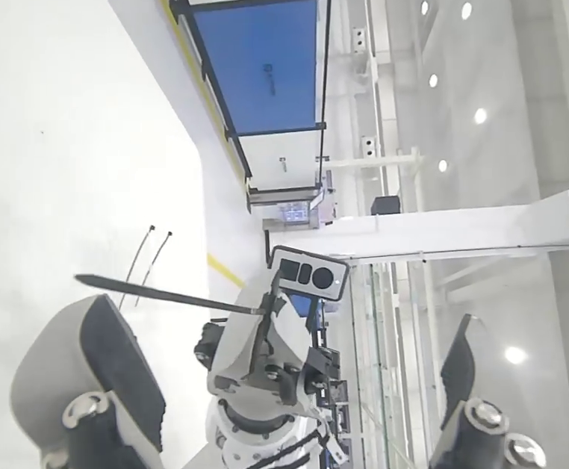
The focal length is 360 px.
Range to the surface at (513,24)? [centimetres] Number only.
351.2

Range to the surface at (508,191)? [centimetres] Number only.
346.5

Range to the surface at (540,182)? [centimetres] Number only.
318.7

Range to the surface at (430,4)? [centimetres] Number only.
498.7

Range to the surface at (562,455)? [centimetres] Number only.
252.4

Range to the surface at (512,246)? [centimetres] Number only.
292.6

